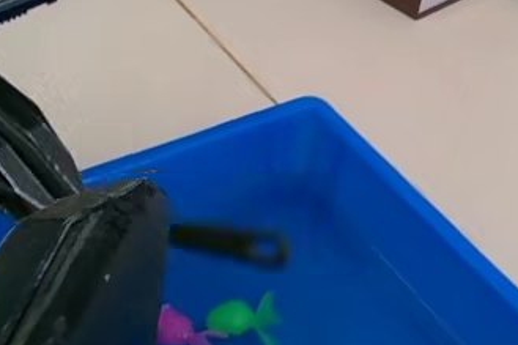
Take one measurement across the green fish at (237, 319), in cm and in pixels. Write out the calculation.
True size ≈ 3.6 cm
Opposite edges: (208, 316), (277, 323)
Size in pixels = √((277 - 208)² + (323 - 316)²) = 69 px
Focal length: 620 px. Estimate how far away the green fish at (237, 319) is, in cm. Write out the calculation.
Depth = focal length · true size / size in pixels = 620 · 3.6 / 69 = 32.3 cm
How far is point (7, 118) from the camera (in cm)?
17.8
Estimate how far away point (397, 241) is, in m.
0.33
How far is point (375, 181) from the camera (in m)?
0.33
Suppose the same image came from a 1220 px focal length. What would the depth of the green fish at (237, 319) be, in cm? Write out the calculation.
Depth = focal length · true size / size in pixels = 1220 · 3.6 / 69 = 63.7 cm
